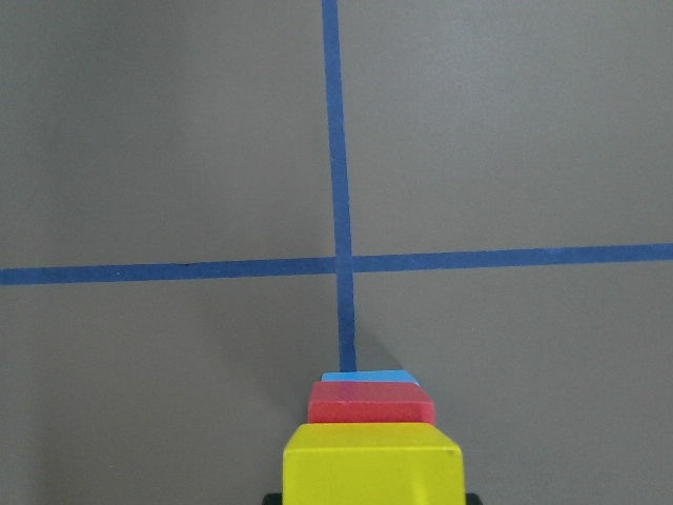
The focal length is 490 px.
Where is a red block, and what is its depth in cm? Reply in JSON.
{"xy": [338, 402], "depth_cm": 20.6}
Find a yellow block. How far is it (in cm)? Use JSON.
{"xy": [344, 463], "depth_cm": 15.2}
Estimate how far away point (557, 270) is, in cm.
29.3
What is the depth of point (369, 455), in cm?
15.3
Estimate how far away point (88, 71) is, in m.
0.31
